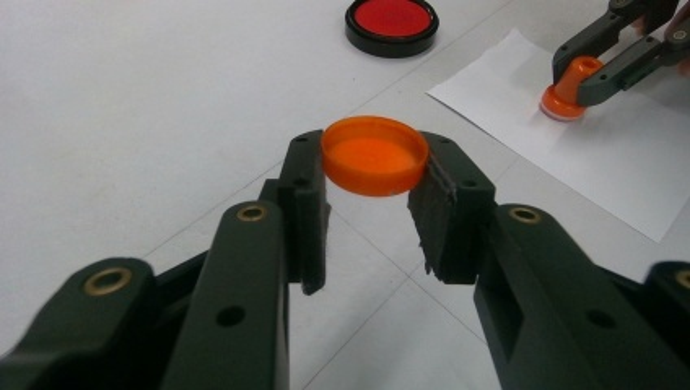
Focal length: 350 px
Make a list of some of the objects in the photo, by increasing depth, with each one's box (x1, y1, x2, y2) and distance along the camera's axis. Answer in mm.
1. white paper sheet: [430, 31, 690, 242]; 204 mm
2. red ink pad: [345, 0, 439, 58]; 251 mm

